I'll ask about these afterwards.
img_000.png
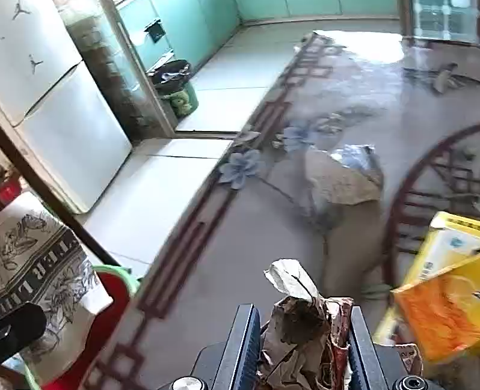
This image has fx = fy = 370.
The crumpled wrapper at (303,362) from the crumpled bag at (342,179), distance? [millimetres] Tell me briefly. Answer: Estimated: 269 millimeters.
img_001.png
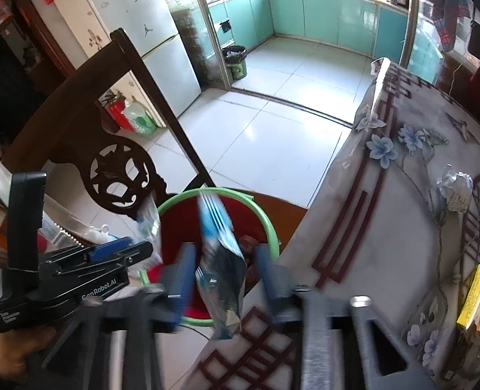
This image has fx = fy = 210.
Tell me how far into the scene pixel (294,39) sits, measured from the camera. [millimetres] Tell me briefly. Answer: Close to 2004 millimeters.
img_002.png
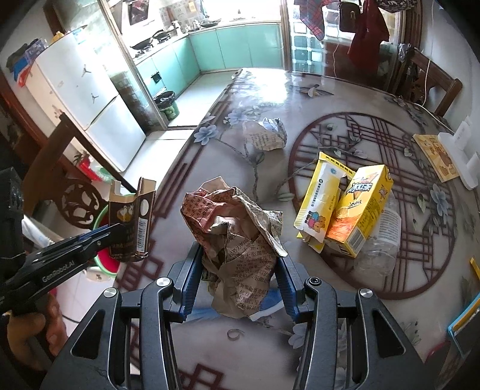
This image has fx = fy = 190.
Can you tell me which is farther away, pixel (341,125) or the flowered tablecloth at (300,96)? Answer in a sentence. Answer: My answer is the flowered tablecloth at (300,96).
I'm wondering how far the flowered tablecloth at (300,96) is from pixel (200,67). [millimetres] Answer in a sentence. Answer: The distance is about 2693 millimeters.
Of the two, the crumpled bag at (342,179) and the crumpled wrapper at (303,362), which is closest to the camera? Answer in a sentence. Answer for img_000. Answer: That would be the crumpled wrapper.
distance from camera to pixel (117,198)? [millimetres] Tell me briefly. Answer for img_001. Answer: 407 millimeters from the camera.
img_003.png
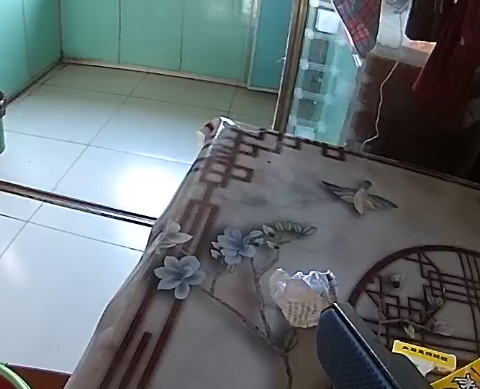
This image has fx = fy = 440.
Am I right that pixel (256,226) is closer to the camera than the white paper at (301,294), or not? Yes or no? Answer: No
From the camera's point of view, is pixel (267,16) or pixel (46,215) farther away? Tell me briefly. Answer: pixel (267,16)
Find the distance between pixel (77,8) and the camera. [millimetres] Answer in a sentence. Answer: I'd estimate 2573 millimeters.
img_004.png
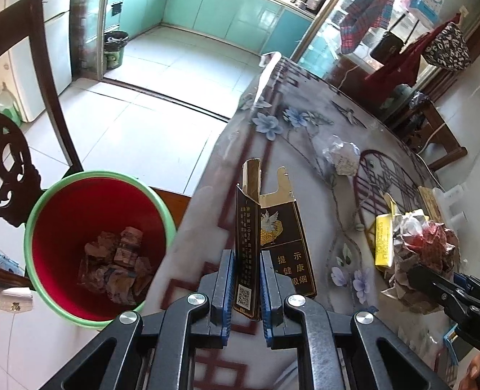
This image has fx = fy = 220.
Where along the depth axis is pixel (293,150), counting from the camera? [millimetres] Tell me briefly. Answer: About 369 millimeters.
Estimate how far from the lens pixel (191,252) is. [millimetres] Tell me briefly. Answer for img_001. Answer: 111 millimeters from the camera.
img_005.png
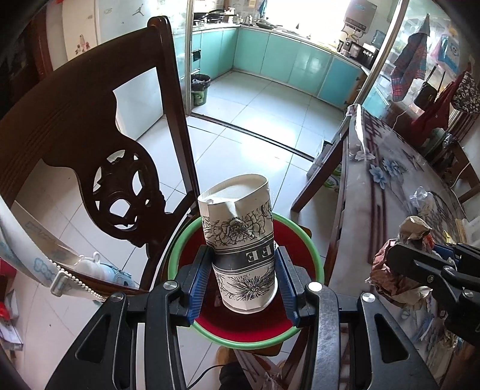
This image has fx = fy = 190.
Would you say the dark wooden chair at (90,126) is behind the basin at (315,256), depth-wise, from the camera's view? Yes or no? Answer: No
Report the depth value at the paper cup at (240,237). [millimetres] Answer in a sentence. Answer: The depth is 106 millimeters.
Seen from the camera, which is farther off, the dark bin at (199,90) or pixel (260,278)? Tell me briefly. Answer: The dark bin at (199,90).
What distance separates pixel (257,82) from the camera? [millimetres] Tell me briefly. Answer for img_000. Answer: Approximately 2143 millimeters.
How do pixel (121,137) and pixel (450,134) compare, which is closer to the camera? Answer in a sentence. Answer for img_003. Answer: Pixel (450,134) is nearer the lens.
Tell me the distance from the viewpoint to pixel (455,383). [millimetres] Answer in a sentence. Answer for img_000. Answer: It's 196 millimeters away.
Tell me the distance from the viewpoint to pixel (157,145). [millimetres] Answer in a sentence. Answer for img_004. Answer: The camera is 1182 millimeters from pixel (157,145).
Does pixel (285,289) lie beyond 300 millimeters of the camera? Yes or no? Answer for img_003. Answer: Yes
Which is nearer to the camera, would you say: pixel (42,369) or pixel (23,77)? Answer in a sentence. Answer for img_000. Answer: Pretty sure it's pixel (42,369).
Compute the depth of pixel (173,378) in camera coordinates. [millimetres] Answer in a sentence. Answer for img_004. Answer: The camera is 42 millimeters from pixel (173,378).
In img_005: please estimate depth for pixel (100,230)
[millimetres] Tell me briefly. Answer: Approximately 883 millimeters.
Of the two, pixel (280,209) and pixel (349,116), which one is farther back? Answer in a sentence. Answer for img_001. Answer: Pixel (349,116) sits farther back.
